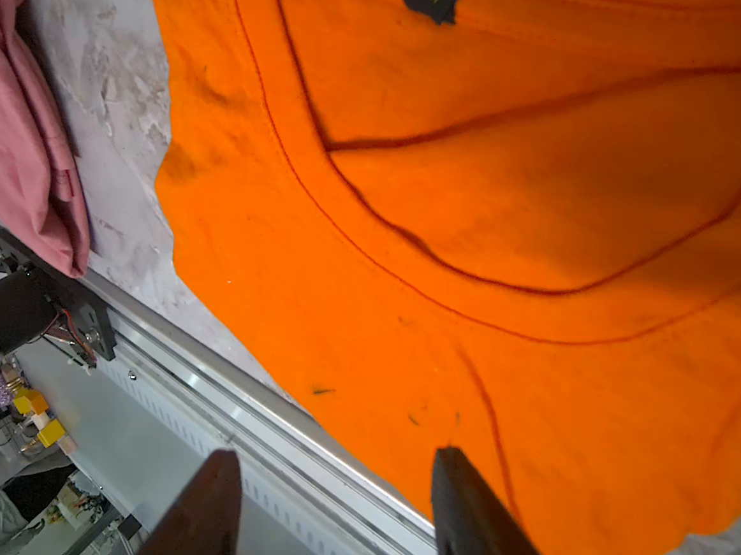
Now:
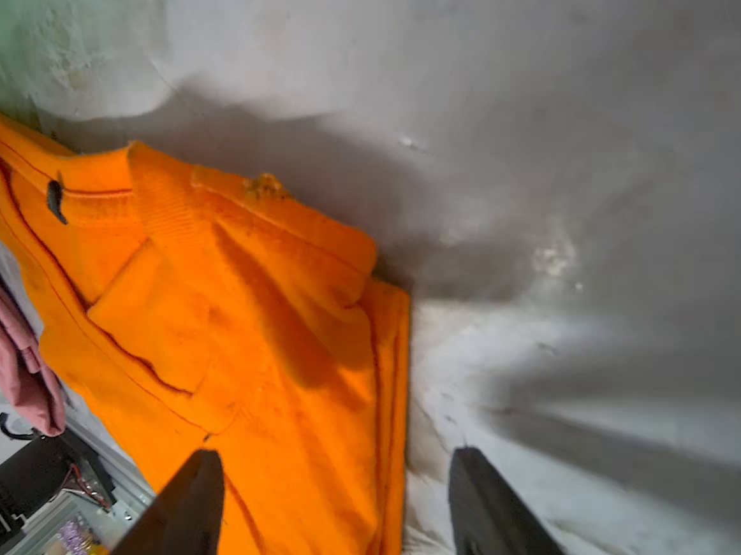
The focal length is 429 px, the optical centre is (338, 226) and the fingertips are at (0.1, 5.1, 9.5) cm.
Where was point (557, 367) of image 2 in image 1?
out of view
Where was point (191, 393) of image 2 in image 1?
[535, 291]
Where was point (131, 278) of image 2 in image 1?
[523, 129]
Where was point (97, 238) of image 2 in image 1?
[507, 60]
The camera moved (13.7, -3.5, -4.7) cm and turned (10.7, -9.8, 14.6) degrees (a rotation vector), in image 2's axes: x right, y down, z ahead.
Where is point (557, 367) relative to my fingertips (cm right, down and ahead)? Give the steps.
In image 1: out of view, so can't triangulate
Estimated depth: about 8.2 cm
Right of the camera: about 4.2 cm
Down from the camera: about 2.5 cm
Offset = (right, down, depth) - fingertips = (4.2, 2.5, 8.2) - (0.1, 5.1, 9.5) = (4.1, -2.6, -1.3) cm
Between the fingers? no
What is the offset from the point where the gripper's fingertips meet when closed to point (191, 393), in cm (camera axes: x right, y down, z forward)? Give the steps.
In image 1: (535, 291)
Lens distortion: small
Corrected for the turn = (535, 291) rotated by (-10.7, 9.8, -14.6) degrees = (665, 316)
Parallax in x = 665 - 191 = 474 px
Pixels from centre = 665 - 338 = 327 px
Depth = (focal length * move right - pixels from centre * move ahead) / parallax = (429 * 13.7 - 327 * (-4.7)) / 474 = (5877.3 - (-1536.9)) / 474 = 7414.2 / 474 = 15.6 cm
Right of the camera: about -5.4 cm
Down from the camera: about 5.7 cm
Offset = (right, down, depth) - fingertips = (-5.4, 5.7, 15.6) - (0.1, 5.1, 9.5) = (-5.5, 0.6, 6.1) cm
Between the fingers? no
